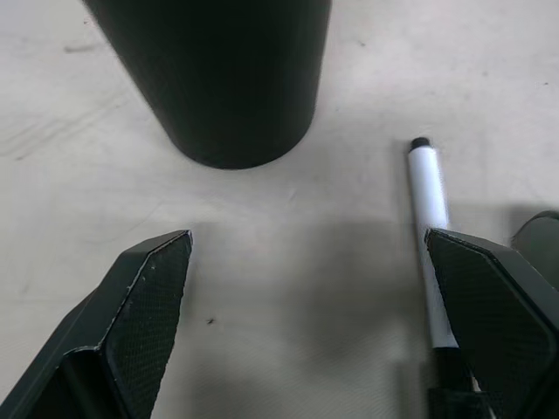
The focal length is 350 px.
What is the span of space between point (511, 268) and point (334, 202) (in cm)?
6.1

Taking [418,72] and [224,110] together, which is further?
[418,72]

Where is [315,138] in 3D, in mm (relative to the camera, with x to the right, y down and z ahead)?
(14, -29, 134)

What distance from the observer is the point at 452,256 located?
3.36 inches

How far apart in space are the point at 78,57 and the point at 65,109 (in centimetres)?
3.0

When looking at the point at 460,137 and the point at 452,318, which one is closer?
the point at 452,318

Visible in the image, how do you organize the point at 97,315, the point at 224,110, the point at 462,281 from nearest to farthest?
the point at 97,315, the point at 462,281, the point at 224,110

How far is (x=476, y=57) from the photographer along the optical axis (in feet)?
0.495

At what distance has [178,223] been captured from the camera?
119 millimetres

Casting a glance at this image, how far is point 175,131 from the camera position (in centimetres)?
11.5

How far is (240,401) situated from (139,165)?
0.293 ft

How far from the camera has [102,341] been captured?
5.6cm

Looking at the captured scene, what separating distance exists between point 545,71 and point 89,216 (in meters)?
0.194

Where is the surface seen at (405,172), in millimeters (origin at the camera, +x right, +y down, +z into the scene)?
(46, -15, 125)

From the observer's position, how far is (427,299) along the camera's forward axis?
0.335 feet

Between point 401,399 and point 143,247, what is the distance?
0.079m

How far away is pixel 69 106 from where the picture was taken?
0.472ft

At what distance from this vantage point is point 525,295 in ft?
0.204

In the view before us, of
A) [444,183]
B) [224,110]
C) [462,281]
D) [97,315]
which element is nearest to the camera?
[97,315]

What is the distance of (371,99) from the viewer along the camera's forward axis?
0.142 meters

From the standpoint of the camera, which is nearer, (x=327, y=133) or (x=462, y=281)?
(x=462, y=281)

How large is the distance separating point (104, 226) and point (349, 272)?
3.36 inches

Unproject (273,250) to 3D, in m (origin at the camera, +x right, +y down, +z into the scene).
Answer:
(-0.002, 0.012, 0.114)
